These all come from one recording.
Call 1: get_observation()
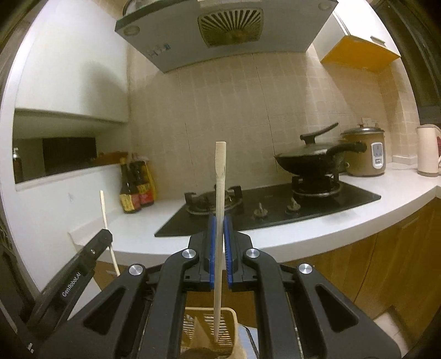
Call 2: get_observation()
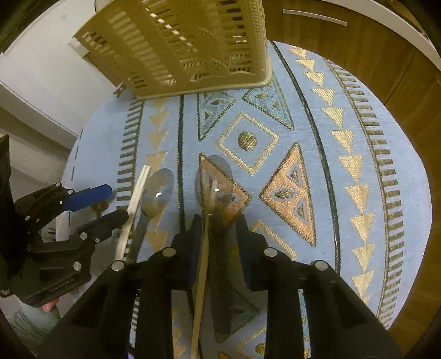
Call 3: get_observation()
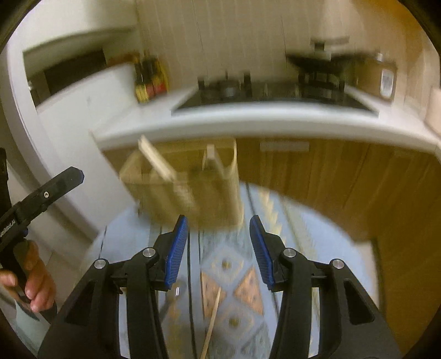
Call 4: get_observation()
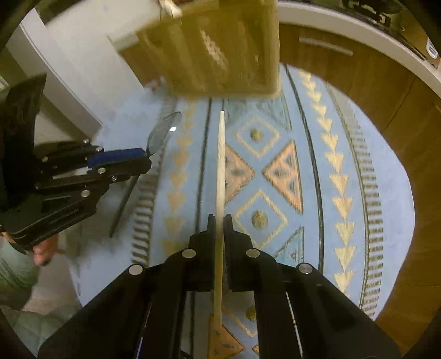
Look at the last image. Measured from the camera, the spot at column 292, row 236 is 0.16 m away.
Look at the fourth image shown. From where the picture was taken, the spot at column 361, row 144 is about 0.17 m away.
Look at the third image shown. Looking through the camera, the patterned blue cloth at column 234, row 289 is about 0.23 m away.
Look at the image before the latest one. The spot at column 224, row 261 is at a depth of 0.27 m.
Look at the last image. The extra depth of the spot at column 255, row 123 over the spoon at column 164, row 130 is 0.05 m.
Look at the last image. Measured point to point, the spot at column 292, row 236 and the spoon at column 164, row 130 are 0.17 m apart.
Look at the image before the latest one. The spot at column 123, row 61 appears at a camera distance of 0.66 m.
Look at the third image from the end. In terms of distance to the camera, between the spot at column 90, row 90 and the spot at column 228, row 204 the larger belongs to the spot at column 90, row 90.
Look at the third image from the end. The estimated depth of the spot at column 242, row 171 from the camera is 0.15 m.
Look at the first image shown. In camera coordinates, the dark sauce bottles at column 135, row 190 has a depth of 0.77 m.
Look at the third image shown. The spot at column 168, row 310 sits 0.22 m from the camera.
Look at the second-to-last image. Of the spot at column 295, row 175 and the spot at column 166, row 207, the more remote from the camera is the spot at column 295, row 175.
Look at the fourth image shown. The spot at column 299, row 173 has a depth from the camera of 0.18 m.
